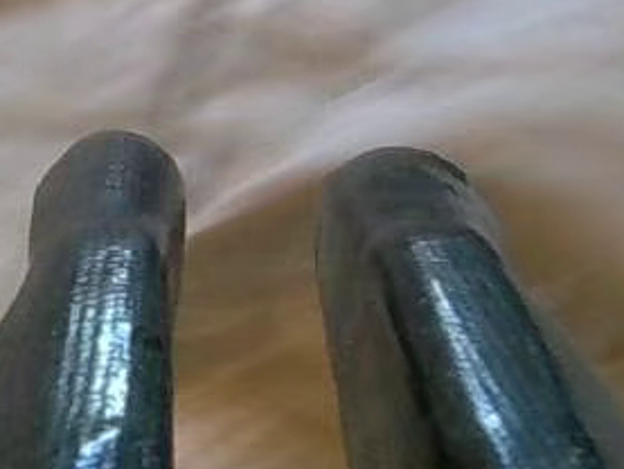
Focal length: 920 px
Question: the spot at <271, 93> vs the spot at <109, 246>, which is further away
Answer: the spot at <271, 93>

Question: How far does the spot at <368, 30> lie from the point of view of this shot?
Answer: approximately 42 centimetres

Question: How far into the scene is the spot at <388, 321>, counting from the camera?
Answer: approximately 7 centimetres

